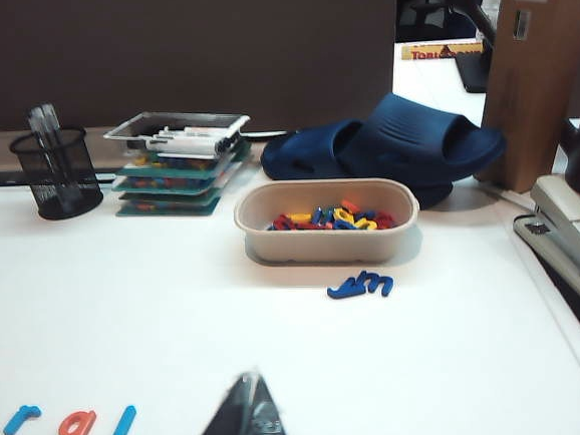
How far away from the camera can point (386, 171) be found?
53.9 cm

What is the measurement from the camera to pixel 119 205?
2.058ft

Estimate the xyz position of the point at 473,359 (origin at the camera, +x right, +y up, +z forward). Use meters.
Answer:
(0.142, -0.110, 0.356)

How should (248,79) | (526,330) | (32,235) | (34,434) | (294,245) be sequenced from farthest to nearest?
1. (248,79)
2. (32,235)
3. (294,245)
4. (526,330)
5. (34,434)

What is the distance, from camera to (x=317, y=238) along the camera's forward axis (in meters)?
0.44

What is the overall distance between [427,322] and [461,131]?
0.868 feet

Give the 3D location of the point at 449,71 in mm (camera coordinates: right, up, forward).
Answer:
(371, 341, 1062)

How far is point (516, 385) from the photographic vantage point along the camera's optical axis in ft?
1.09

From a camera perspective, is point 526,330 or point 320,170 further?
point 320,170

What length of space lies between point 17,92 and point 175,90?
0.860ft

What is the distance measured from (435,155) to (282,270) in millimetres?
211

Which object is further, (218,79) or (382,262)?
(218,79)

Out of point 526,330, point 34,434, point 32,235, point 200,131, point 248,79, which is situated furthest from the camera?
point 248,79

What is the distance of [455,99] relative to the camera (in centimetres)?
88.9

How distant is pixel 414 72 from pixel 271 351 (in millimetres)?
889

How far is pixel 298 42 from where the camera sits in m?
0.68

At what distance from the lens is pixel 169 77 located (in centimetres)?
72.1

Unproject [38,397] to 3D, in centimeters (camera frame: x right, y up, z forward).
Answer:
(-19.6, -14.0, 36.1)

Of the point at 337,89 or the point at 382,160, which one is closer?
the point at 382,160

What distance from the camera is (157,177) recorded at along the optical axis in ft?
1.98

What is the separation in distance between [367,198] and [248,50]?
324 mm

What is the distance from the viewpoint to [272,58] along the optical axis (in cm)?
69.4

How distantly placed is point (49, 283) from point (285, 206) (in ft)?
0.88
